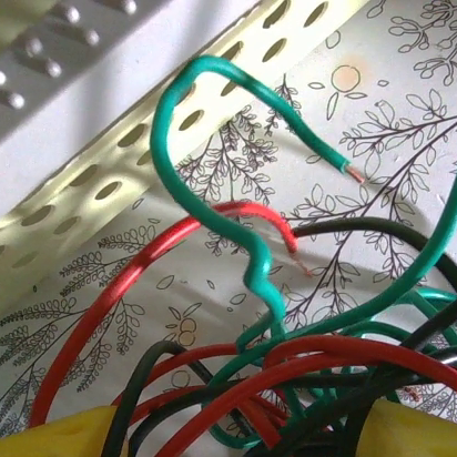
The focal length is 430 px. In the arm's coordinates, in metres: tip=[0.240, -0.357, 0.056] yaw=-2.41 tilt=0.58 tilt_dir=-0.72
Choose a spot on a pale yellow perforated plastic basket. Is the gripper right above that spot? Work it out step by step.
Pale yellow perforated plastic basket: pixel (38, 221)
Where the gripper would land: (240, 422)
Gap right in the image ≈ -0.049 m
Gap up in the image ≈ 0.048 m
Image right, in the arm's axes = (cos(yaw), sin(yaw)) = (cos(-2.41), sin(-2.41)) = (-0.744, -0.668)
Image up, in the arm's axes = (-sin(yaw), cos(yaw)) = (0.668, -0.744)
Move = gap right × image right + gap up × image up = -0.049 × (-0.744, -0.668) + 0.048 × (0.668, -0.744) = (0.069, -0.003) m
Goal = tip + move = (0.240, -0.357) + (0.069, -0.003) = (0.309, -0.360) m
Length of the move = √(0.069² + (-0.003)²) = 0.069 m
Lined up (within 0.02 m)? 0.069 ≥ 0.02, so no
